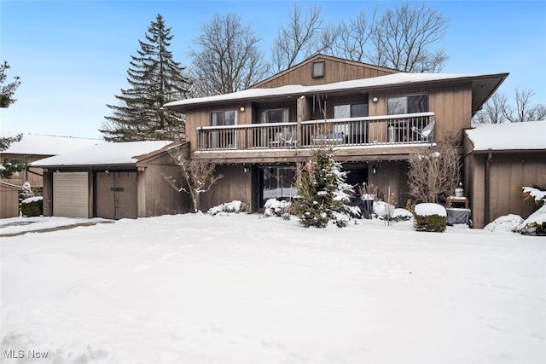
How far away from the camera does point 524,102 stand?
1208 inches

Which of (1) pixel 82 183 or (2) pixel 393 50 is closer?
(1) pixel 82 183

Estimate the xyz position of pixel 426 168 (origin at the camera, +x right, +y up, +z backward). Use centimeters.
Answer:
(477, 42, -975)

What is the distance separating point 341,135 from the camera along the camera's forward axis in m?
11.9

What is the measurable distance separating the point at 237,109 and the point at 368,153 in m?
6.13

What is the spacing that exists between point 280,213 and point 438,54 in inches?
847

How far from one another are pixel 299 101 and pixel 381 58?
17799mm

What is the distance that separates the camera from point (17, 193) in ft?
47.1

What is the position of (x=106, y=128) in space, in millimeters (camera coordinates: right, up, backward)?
(-15418, 4968, -29078)

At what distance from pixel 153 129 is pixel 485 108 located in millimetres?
31570

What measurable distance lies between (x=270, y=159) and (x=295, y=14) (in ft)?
65.7

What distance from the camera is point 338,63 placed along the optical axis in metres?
13.9

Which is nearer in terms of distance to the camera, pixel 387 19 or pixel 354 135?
pixel 354 135

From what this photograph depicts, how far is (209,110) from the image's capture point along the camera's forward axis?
14.4m

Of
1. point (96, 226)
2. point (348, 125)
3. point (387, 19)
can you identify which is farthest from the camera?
point (387, 19)

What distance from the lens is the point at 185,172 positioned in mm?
12789

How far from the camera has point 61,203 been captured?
46.1 ft

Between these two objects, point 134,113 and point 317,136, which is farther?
point 134,113

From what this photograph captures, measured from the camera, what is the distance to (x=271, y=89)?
47.1ft

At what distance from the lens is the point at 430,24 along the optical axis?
25.1 m

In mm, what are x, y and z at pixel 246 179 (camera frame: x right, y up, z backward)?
(-1199, 114, -14031)

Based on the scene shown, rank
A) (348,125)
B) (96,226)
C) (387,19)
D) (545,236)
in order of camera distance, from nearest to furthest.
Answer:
(545,236) → (96,226) → (348,125) → (387,19)

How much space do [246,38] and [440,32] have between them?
628 inches
